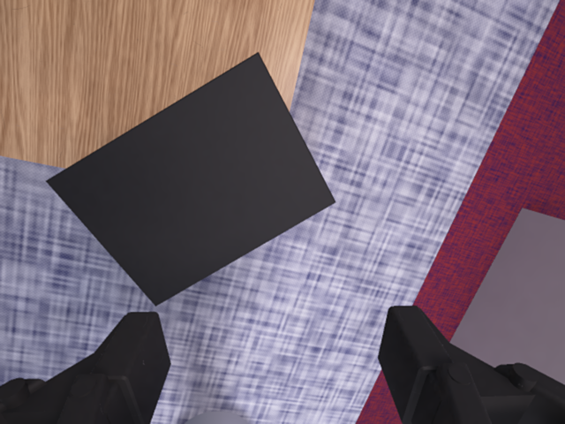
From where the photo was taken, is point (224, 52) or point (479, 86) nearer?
point (224, 52)

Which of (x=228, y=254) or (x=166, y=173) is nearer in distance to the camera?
(x=166, y=173)

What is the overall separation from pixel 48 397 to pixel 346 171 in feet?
0.804

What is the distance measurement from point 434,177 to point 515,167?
1.153 meters

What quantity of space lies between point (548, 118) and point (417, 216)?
48.71 inches

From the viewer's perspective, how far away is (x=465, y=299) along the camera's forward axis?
1.284m

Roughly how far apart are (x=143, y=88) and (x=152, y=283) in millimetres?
151

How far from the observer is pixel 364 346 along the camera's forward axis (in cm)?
32.9

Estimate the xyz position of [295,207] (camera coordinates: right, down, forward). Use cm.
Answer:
(0.9, -0.3, 19.2)

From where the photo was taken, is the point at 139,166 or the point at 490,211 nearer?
the point at 139,166

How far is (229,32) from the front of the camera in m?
0.221

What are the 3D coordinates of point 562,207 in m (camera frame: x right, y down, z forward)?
(1.194, -0.021, 1.206)

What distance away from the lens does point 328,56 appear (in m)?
0.235

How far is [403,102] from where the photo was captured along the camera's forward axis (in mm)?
254

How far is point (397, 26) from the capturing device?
0.235 meters

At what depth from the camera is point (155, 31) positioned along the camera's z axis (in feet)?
0.704

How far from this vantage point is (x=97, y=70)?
0.712 ft

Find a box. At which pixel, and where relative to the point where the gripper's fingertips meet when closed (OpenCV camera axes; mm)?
[198, 183], offset (-51, -57, 91)
